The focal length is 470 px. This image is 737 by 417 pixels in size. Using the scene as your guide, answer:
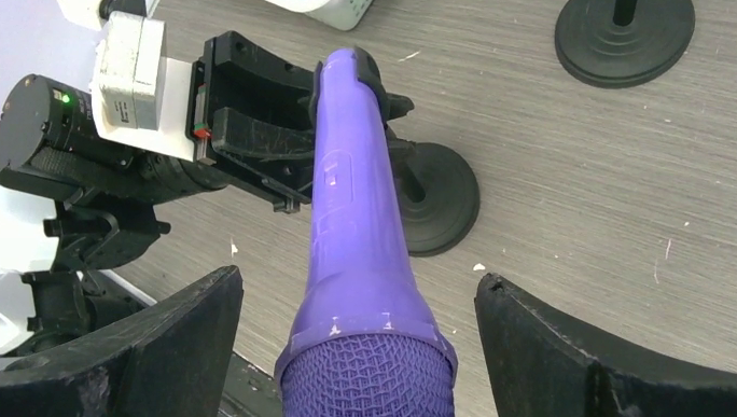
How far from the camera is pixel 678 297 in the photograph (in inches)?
14.32

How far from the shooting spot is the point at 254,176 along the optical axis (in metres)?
0.29

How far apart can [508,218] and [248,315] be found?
0.29m

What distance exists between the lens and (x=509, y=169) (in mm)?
440

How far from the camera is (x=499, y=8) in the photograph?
1.588ft

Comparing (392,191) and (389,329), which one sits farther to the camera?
(392,191)

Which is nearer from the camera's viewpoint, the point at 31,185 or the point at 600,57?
the point at 31,185

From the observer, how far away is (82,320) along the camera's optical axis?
461mm

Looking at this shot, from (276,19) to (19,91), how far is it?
0.38m

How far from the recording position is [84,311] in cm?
46.9

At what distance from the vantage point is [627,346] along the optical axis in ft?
0.28

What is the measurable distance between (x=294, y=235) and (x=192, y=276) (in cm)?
14.4

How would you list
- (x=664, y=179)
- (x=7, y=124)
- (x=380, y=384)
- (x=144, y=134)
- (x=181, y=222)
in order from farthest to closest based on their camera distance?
(x=181, y=222), (x=664, y=179), (x=7, y=124), (x=144, y=134), (x=380, y=384)

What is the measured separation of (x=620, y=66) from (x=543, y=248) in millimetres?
172

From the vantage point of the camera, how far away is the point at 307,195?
0.31m

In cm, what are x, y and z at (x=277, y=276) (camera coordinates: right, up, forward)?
(-9.9, -7.4, 50.6)

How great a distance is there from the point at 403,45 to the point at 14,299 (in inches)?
17.86

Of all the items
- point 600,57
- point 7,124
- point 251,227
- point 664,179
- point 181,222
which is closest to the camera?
point 7,124

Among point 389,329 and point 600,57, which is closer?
point 389,329

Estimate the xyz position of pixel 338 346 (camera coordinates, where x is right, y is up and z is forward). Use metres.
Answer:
(-0.007, -0.032, 0.107)

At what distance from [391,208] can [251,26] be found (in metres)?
0.53

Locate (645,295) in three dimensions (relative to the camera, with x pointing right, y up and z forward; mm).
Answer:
(224, -71, 372)

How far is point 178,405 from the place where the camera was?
0.329 ft
